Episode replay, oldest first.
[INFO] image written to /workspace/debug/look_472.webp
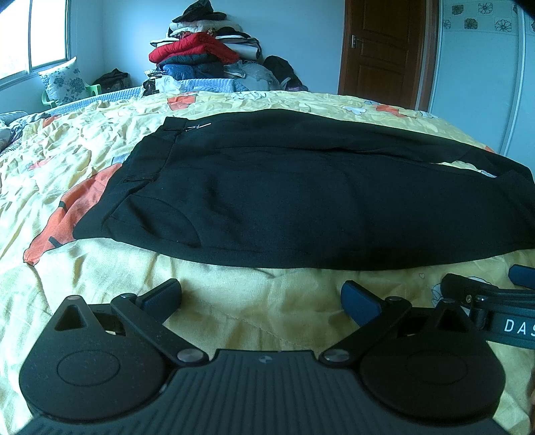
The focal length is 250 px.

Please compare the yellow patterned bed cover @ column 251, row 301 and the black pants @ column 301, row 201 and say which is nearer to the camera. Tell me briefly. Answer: The yellow patterned bed cover.
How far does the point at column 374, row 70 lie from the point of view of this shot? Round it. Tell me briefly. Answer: Roughly 196 cm from the viewpoint.
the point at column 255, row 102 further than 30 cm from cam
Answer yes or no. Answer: Yes
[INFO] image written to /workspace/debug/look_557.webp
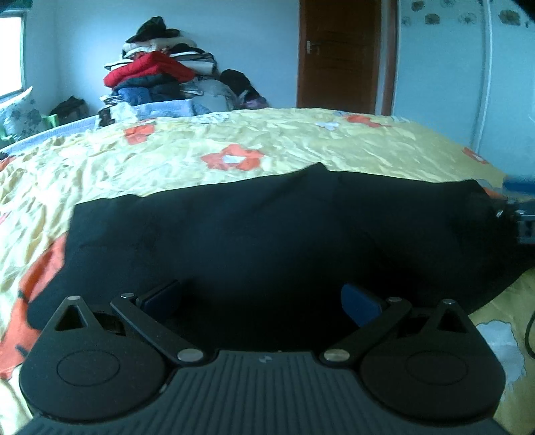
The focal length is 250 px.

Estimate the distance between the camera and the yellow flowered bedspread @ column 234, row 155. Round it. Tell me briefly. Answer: About 37 cm from the camera.
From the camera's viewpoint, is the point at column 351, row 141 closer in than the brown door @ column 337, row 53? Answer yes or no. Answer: Yes
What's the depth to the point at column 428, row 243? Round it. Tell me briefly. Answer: Close to 19 cm.
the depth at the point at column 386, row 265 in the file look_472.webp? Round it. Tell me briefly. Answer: It's 16 cm away.
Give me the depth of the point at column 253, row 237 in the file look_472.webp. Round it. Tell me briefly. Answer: 17 cm.
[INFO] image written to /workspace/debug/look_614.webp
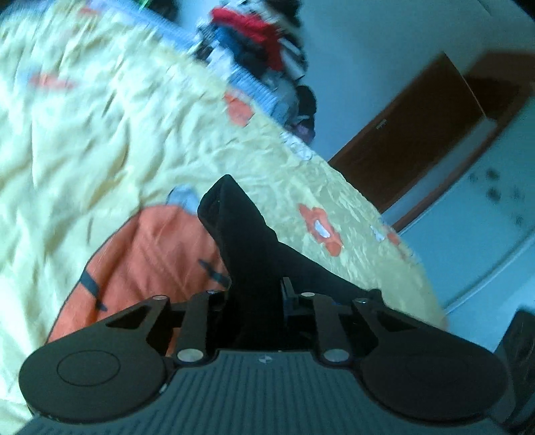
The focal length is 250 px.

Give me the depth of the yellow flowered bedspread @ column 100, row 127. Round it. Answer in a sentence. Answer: The yellow flowered bedspread @ column 100, row 127 sits about 19 cm away.
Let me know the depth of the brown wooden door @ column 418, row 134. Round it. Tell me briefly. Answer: I'd say 210 cm.
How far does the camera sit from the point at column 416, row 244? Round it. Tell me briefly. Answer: That's 135 cm.
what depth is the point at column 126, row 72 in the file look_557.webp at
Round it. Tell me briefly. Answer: Somewhere near 138 cm.
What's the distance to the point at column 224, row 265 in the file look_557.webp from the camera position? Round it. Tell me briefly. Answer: 18 cm from the camera.
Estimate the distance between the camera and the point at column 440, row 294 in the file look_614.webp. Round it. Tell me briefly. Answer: It's about 98 cm away.
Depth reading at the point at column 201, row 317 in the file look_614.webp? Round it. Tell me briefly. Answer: Its depth is about 8 cm.
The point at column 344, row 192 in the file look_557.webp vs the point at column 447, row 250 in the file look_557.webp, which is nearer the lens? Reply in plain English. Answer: The point at column 447, row 250 in the file look_557.webp, it seems.
